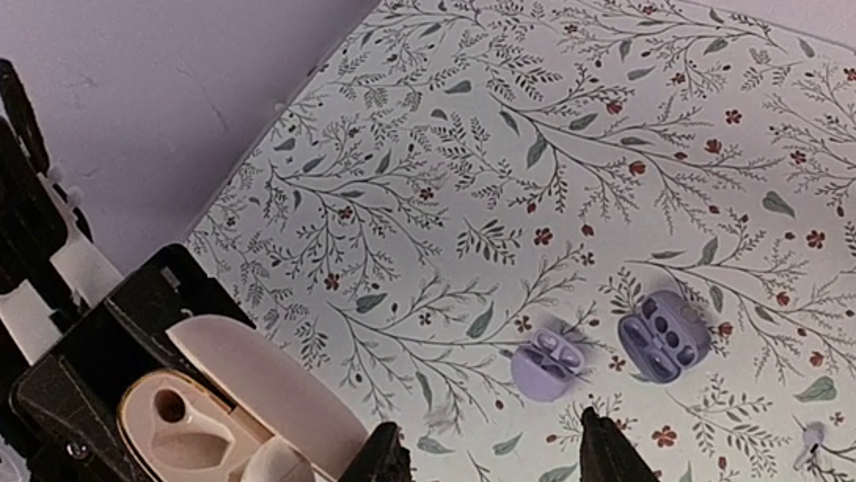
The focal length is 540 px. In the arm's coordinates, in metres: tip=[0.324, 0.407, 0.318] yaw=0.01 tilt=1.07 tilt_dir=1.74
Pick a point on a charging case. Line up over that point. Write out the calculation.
Charging case: at (195, 441)
Spot straight below the gripper: (614, 476)
Offset right in the picture ≈ -0.059 m
Offset up in the picture ≈ -0.003 m
Picture right, in the arm's axes = (cos(yaw), sin(yaw)) = (cos(0.01), sin(0.01)) = (1.000, 0.010)
Picture up, in the arm's axes = (-sin(yaw), cos(yaw)) = (-0.010, 1.000)
Move = offset right × picture right + offset up × picture up = -0.059 × (1.000, 0.010) + (-0.003) × (-0.010, 1.000) = (-0.059, -0.004) m
Goal = tip + move = (0.324, 0.407) + (-0.059, -0.004) = (0.265, 0.403) m
Length of the move = √((-0.059)² + (-0.004)²) = 0.059 m
Lined up before the move (within 0.02 m)? 0.059 ≥ 0.02, so no
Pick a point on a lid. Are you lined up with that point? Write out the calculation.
Lid: at (261, 379)
Spot straight below the gripper: (614, 476)
Offset right in the picture ≈ -0.038 m
Offset up in the picture ≈ 0.009 m
Picture right, in the arm's axes = (cos(yaw), sin(yaw)) = (cos(0.01), sin(0.01)) = (1.000, 0.010)
Picture up, in the arm's axes = (-sin(yaw), cos(yaw)) = (-0.010, 1.000)
Move = offset right × picture right + offset up × picture up = -0.038 × (1.000, 0.010) + 0.009 × (-0.010, 1.000) = (-0.038, 0.009) m
Goal = tip + move = (0.324, 0.407) + (-0.038, 0.009) = (0.286, 0.416) m
Length of the move = √((-0.038)² + 0.009²) = 0.039 m
Lined up (within 0.02 m)? 0.039 ≥ 0.02, so no
